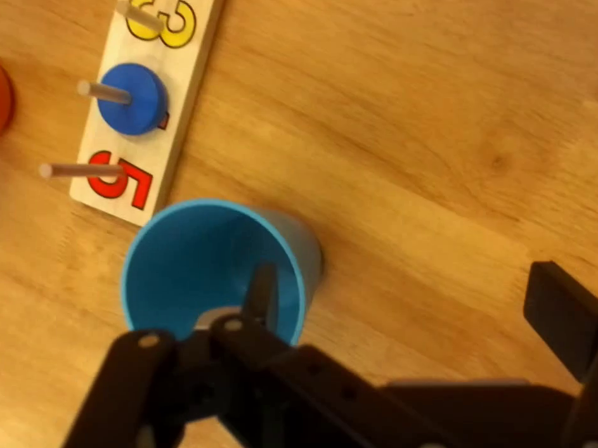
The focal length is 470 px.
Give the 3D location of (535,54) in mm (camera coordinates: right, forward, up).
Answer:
(114, 220, 82)

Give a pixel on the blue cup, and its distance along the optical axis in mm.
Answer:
(198,263), 238 mm

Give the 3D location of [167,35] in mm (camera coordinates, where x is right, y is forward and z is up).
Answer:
(-71, 256, 102)

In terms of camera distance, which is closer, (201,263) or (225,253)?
(201,263)

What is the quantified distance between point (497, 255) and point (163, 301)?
164 millimetres

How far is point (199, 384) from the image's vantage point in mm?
112

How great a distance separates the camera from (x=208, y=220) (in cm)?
22.6

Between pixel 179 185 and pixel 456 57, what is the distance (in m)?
0.17

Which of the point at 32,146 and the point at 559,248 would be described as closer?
the point at 559,248

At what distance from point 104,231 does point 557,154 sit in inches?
10.12

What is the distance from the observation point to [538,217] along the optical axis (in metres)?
0.23

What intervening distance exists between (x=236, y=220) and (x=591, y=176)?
18.2 centimetres

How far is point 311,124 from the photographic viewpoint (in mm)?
251

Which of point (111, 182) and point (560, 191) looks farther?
point (111, 182)

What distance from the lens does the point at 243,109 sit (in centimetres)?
26.0

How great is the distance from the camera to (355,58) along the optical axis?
0.793ft

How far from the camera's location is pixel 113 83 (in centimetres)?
25.6

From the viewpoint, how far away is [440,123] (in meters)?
0.23
